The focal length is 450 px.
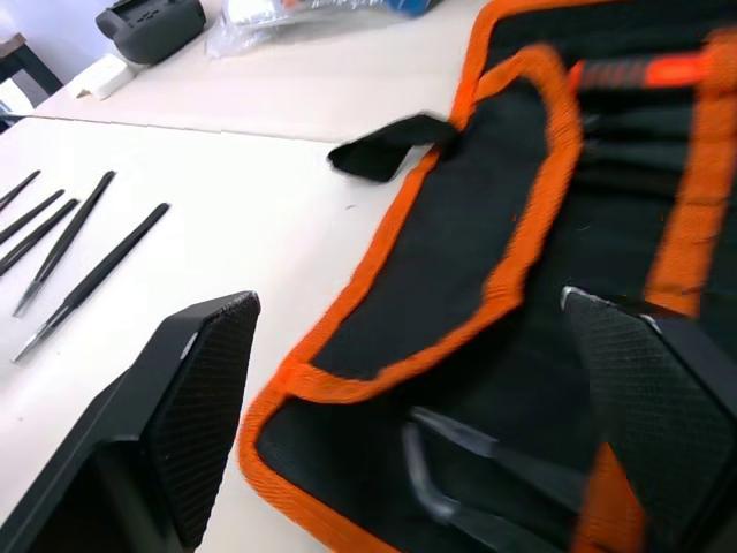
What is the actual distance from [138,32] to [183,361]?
0.508m

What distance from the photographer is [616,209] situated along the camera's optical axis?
0.141 m

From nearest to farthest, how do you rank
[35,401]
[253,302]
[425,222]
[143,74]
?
[253,302] < [425,222] < [35,401] < [143,74]

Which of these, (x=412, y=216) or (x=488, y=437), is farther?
(x=412, y=216)

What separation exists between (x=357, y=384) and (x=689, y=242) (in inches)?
3.92

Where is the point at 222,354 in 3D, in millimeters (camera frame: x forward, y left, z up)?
(78, 25, -14)

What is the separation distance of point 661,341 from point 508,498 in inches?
2.12

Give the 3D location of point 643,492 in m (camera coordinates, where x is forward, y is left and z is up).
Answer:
(0.075, -0.046, -0.037)

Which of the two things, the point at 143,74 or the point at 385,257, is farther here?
the point at 143,74

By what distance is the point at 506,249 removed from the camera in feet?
0.473

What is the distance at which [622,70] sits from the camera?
0.161 m

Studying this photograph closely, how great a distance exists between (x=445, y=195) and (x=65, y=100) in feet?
1.838

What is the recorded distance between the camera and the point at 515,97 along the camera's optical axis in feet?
0.601

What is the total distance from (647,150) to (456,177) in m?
0.065

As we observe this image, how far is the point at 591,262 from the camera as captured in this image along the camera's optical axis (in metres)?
0.132

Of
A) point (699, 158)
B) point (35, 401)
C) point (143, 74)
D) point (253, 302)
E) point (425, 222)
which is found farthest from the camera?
point (143, 74)

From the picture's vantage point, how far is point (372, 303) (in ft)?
0.508

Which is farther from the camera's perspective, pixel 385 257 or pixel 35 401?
pixel 35 401

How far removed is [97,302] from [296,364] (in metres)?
0.149

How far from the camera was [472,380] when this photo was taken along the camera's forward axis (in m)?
0.122

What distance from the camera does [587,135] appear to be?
159 mm

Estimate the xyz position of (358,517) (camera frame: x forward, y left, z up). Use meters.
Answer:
(0.111, 0.002, -0.060)

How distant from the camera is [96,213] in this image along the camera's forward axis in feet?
1.002
